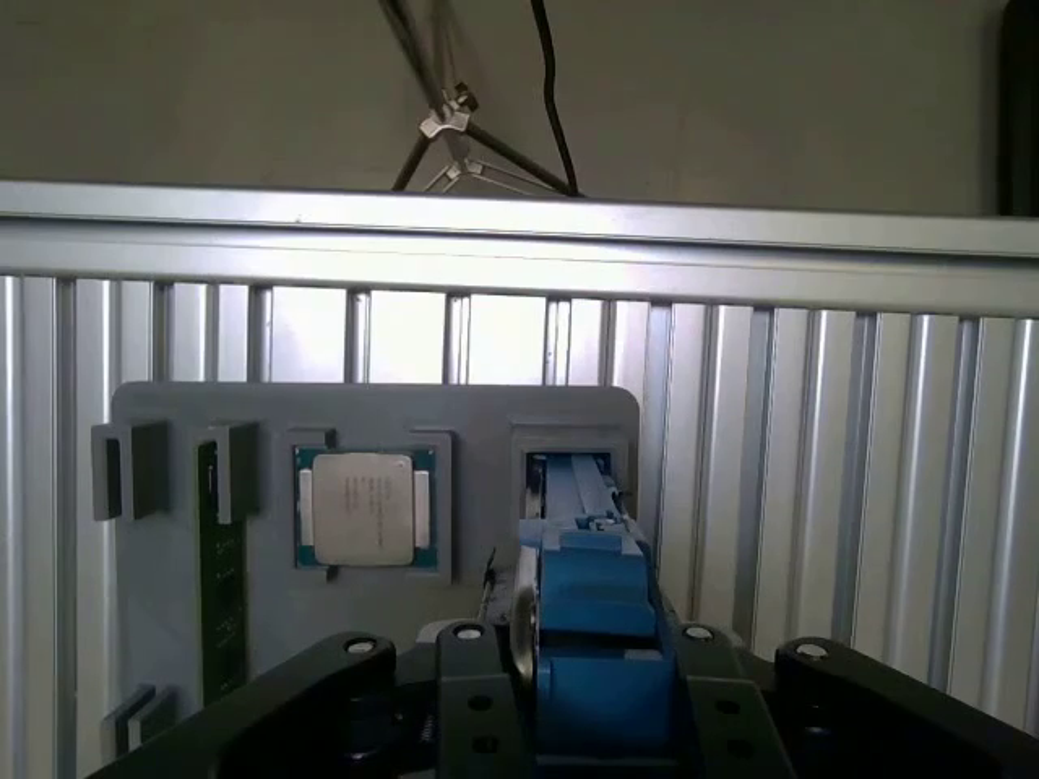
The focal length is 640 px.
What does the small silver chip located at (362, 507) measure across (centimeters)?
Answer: 3.7 centimeters
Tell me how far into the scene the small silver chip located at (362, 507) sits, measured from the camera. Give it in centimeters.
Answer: 23.3 centimeters
